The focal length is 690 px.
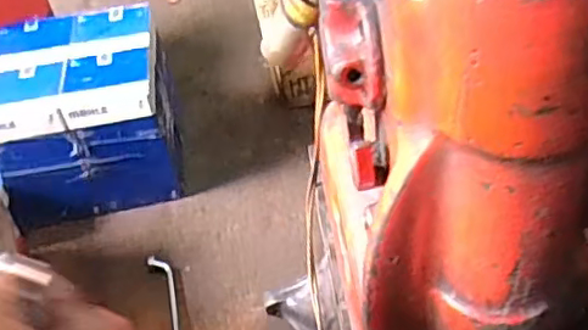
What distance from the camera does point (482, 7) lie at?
0.872 feet

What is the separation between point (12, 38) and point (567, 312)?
0.932 meters

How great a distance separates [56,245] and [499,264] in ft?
2.648

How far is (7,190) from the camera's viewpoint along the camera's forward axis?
104.3cm

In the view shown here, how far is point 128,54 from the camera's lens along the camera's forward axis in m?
1.032

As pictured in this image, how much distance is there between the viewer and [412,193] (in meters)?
0.370

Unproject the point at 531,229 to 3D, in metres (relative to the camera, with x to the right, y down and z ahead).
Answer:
(0.124, 0.034, 0.353)

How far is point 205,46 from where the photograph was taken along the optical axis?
1.347m

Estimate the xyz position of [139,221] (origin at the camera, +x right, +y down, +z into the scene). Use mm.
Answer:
(-232, 84, 1084)

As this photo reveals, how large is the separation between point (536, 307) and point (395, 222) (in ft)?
0.331

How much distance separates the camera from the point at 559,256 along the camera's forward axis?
1.269 feet

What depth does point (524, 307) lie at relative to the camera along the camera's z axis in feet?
1.311

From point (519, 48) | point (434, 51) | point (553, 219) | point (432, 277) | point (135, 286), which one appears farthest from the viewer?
point (135, 286)

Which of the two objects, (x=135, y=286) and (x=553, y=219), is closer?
(x=553, y=219)

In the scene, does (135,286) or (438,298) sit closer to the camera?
(438,298)

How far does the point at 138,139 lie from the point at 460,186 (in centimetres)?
74.1

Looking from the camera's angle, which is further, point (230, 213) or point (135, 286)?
point (230, 213)

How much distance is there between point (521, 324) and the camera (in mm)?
408

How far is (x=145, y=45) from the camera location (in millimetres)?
1046

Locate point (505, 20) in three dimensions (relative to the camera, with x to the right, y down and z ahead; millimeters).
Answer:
(84, -57, 265)

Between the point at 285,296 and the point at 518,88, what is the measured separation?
0.674 metres

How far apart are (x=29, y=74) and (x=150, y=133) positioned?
7.43 inches

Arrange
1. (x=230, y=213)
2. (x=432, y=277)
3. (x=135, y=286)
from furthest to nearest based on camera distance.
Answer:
(x=230, y=213), (x=135, y=286), (x=432, y=277)
